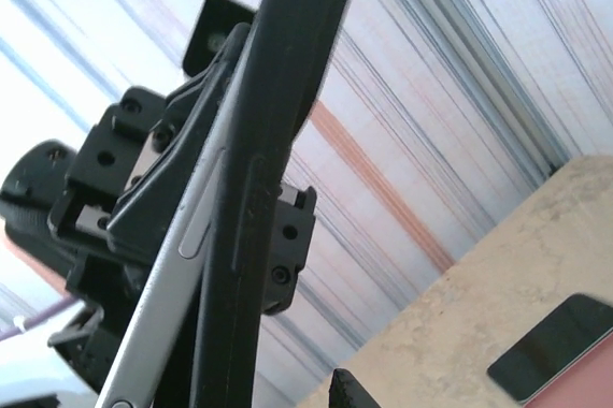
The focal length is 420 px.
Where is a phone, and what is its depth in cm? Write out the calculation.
Position in the image: (575, 326)
Edges: (501, 387), (603, 303)
Span in pixels = sqrt((603 - 501)^2 + (387 - 303)^2) = 132 px
Real span: about 14.5 cm
Distance = focal length * real span / span in pixels = 420 * 14.5 / 132 = 46.1 cm
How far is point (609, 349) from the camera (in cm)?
42.9
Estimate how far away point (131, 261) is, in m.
0.17
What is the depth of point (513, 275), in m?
0.61
